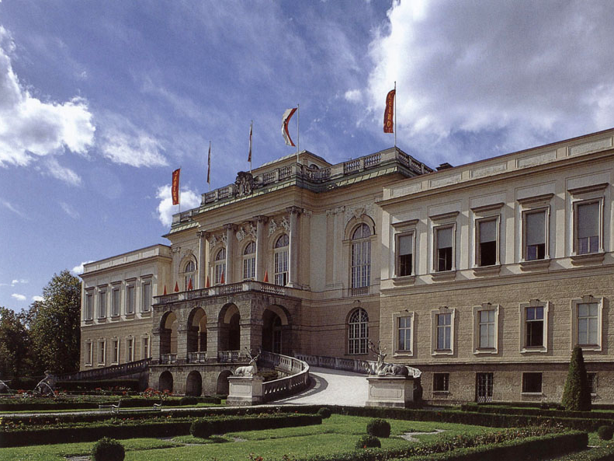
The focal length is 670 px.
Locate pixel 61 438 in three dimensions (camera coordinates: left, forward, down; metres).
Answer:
(6.52, 17.78, 5.53)

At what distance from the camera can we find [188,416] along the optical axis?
23.0 metres

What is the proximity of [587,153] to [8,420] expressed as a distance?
27.8 metres

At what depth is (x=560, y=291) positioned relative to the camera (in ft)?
109

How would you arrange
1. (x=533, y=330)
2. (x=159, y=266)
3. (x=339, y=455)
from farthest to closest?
(x=159, y=266) > (x=533, y=330) > (x=339, y=455)

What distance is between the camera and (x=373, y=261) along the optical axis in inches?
1870

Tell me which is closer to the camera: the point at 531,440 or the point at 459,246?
the point at 531,440

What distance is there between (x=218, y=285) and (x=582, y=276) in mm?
26620

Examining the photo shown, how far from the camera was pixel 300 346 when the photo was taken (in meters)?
49.7

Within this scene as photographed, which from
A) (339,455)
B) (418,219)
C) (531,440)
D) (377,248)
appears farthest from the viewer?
(377,248)

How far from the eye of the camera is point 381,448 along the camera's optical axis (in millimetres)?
14976

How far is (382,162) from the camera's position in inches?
1896

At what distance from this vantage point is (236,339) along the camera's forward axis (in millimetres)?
55222

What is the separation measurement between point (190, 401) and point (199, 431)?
1646 centimetres

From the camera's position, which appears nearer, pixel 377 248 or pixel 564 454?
pixel 564 454

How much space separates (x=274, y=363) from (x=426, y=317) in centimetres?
1105

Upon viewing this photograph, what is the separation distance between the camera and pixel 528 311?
3456cm

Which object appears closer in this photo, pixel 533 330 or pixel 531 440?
pixel 531 440

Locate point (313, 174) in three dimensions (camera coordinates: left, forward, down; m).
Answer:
(-0.50, 53.56, -4.47)

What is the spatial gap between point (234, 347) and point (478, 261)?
968 inches

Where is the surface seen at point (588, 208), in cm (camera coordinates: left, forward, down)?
(-1388, 3296, -107)

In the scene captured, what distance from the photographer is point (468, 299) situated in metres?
37.0

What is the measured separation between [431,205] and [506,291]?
23.2 ft
